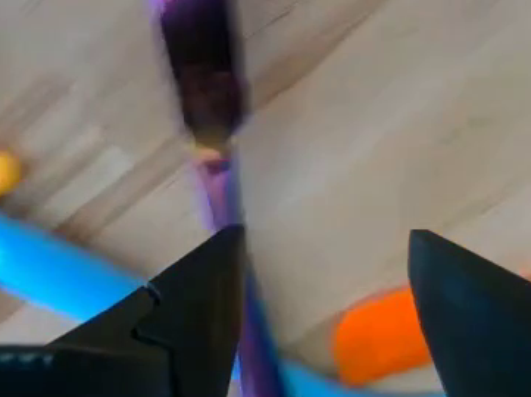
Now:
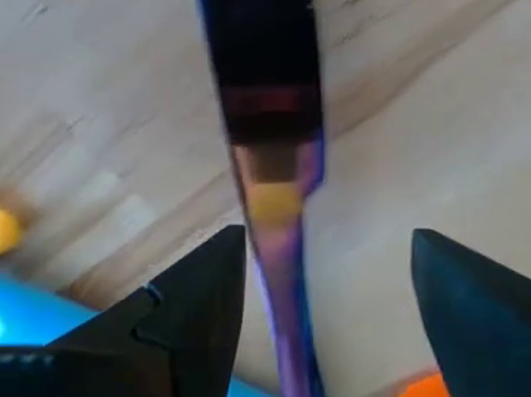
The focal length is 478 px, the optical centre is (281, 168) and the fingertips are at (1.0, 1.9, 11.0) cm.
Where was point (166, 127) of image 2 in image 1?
[139, 90]
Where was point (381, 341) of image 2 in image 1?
[320, 272]
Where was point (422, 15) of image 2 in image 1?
out of view
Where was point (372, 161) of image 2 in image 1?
[301, 115]
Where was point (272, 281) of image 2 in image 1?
[218, 216]
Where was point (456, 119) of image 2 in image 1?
[365, 81]
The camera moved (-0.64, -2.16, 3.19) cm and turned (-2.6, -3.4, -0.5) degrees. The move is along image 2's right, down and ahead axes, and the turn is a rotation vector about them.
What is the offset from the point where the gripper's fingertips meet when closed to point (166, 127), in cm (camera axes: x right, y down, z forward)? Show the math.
Match in image 1: (139, 90)
Lens distortion: small
Without the rotation = (139, 90) rotated by (2.6, 3.4, 0.5) degrees = (169, 68)
Parallax in y = 68 - 127 = -59 px
Pixels from centre = 68 - 168 = -100 px
Depth = (focal length * move down - pixels from centre * move ahead) / parallax = (478 * (-2.16) - (-100) * 3.19) / (-59) = (-1032.48 - (-319)) / (-59) = -713.48 / (-59) = 12.1 cm
Right of the camera = (x - centre x) * depth / focal length = (166 - 281) * 12.1 / 478 = -2.9 cm
Down from the camera = (y - centre y) * depth / focal length = (127 - 168) * 12.1 / 478 = -1.0 cm
Offset = (right, down, depth) - fingertips = (-2.9, -1.0, 12.1) - (1.0, 1.9, 11.0) = (-3.9, -2.9, 1.1) cm
Between the fingers? no
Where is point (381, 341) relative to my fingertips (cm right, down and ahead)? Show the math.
Match in image 1: (320, 272)
Lens distortion: small
Without the rotation = (320, 272) rotated by (2.6, 3.4, 0.5) degrees = (347, 251)
Parallax in y = 251 - 341 = -90 px
Pixels from centre = 251 - 168 = 83 px
Depth = (focal length * move down - pixels from centre * move ahead) / parallax = (478 * (-2.16) - 83 * 3.19) / (-90) = (-1032.48 - 264.77) / (-90) = -1297.25 / (-90) = 14.4 cm
Right of the camera = (x - centre x) * depth / focal length = (381 - 281) * 14.4 / 478 = 3.0 cm
Down from the camera = (y - centre y) * depth / focal length = (341 - 168) * 14.4 / 478 = 5.2 cm
Offset = (right, down, depth) - fingertips = (3.0, 5.2, 14.4) - (1.0, 1.9, 11.0) = (2.0, 3.3, 3.4) cm
Between the fingers? no
